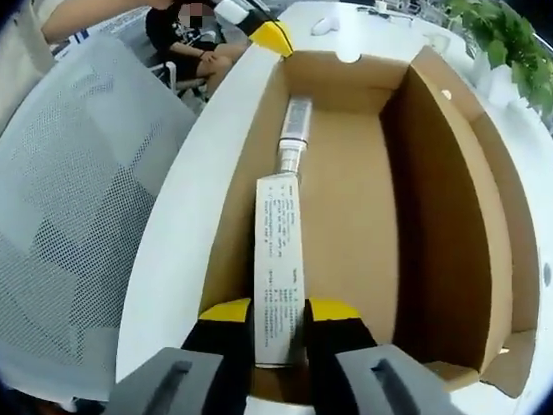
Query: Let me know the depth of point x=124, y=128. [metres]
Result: 0.203
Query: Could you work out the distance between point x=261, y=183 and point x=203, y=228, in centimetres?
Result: 9.9
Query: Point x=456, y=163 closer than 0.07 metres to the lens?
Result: no
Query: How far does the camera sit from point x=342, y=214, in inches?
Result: 7.4
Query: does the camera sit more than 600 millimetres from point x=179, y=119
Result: no
